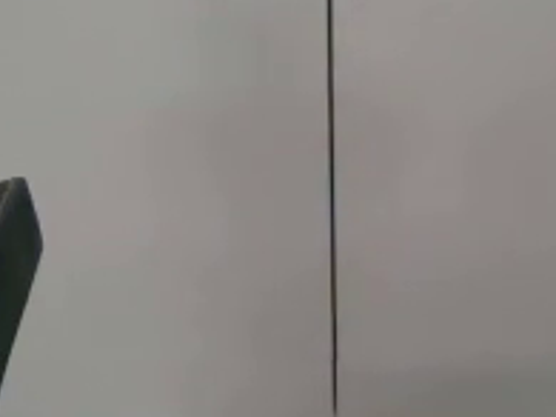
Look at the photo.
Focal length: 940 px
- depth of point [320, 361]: 706 mm
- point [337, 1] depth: 522 mm
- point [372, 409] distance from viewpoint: 740 mm
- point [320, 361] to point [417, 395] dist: 87 mm
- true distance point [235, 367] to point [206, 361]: 23 mm
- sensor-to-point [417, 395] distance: 725 mm
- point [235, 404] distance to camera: 740 mm
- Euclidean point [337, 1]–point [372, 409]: 357 mm
